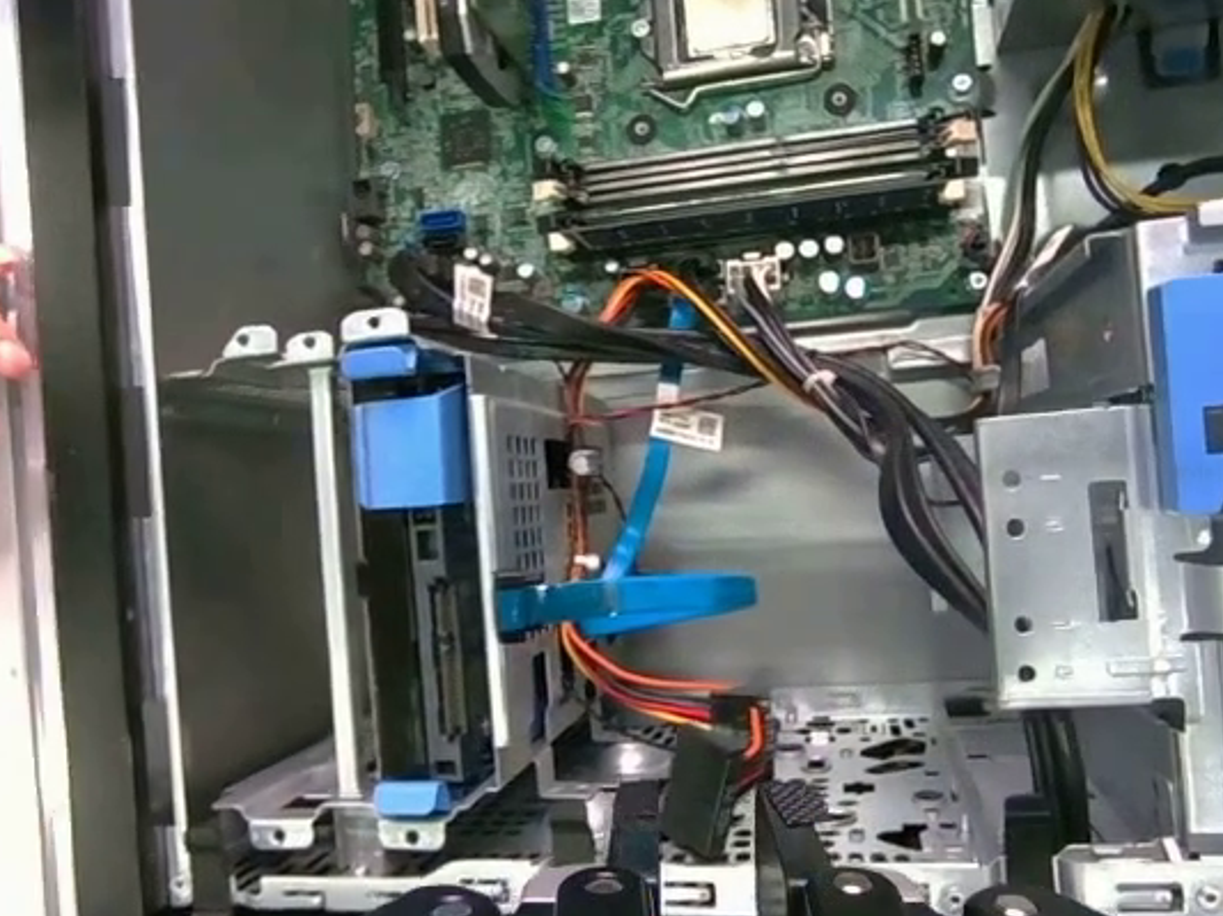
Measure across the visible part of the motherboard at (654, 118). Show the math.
Actual span: about 24.1 cm
Edge pixels: (356, 118), (976, 118)
Apparent span = 976 - 356 = 620 px
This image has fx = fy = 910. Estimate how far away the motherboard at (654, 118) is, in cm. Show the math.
Depth = focal length * actual span / apparent span = 910 * 24.1 / 620 = 35.4 cm
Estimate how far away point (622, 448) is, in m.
0.36
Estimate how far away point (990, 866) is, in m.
0.19
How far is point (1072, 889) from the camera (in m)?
0.18
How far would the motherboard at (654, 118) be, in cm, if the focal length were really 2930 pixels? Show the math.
Depth = focal length * actual span / apparent span = 2930 * 24.1 / 620 = 113.9 cm
